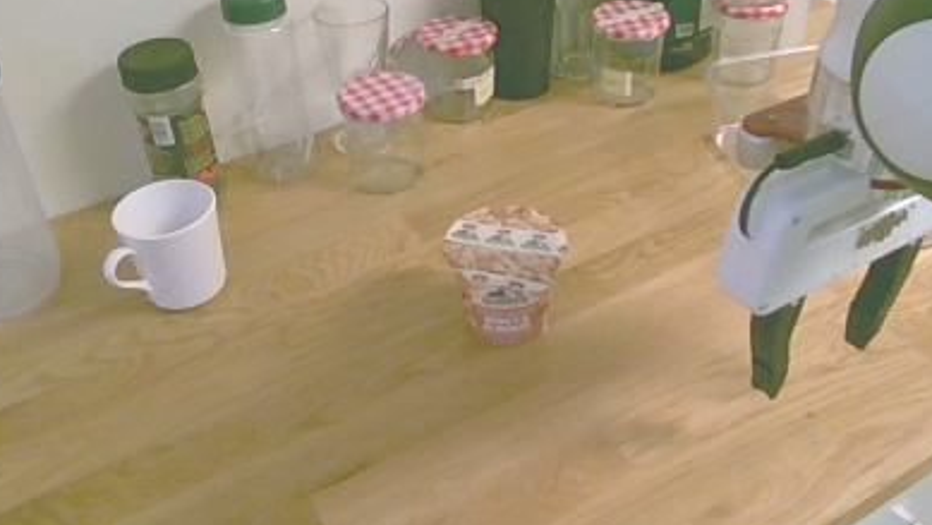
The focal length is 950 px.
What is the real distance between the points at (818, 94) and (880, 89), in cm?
13.8
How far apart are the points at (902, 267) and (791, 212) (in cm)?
16.2
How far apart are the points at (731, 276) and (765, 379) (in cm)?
11.8
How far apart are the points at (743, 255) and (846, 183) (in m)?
0.07
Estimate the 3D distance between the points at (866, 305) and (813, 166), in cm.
17.4
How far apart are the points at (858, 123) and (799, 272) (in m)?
0.09
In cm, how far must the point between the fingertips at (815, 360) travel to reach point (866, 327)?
4.3
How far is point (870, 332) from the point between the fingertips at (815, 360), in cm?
4.3
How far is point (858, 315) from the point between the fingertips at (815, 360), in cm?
4.5
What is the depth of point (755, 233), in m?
0.51
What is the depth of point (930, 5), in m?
0.36
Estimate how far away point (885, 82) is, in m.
0.38
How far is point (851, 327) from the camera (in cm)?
65.3
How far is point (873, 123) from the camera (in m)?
0.39
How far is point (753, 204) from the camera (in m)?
0.50
